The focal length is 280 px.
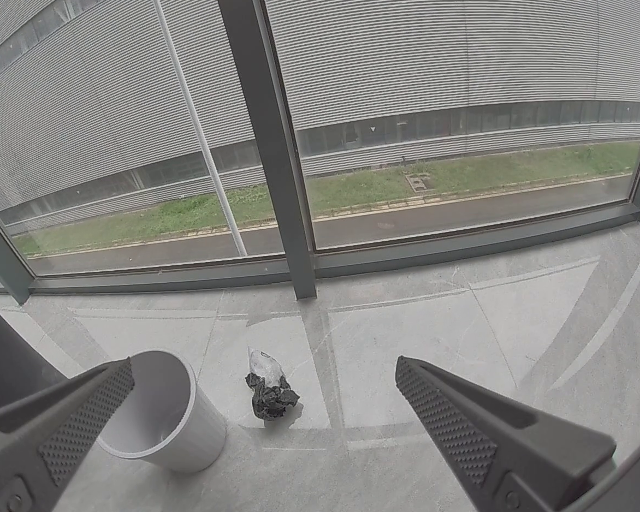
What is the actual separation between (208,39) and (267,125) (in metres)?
0.257

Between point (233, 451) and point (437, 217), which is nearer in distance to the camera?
point (233, 451)

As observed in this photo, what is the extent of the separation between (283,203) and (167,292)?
1.951 feet

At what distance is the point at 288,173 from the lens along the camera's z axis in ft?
1.946

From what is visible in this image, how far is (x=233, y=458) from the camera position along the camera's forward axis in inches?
20.81

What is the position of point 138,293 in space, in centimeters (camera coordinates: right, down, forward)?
(-67.4, 15.9, 92.7)

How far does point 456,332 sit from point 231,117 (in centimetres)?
77.3

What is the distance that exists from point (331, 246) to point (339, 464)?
0.584 meters

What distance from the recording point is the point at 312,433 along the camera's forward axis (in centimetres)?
56.8

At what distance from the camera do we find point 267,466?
51.7cm

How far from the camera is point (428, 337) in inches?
27.71

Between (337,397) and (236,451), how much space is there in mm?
252

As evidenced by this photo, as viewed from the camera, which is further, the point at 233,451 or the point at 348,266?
the point at 348,266

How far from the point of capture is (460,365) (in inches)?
24.96

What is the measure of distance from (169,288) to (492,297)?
1.020 meters

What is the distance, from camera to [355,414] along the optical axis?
58.9 cm

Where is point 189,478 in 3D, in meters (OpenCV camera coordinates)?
(-0.254, 0.497, 0.490)

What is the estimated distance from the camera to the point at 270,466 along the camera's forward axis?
517 millimetres

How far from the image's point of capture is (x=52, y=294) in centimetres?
95.9

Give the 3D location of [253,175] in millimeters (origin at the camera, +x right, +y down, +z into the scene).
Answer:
(-174, -213, 714)
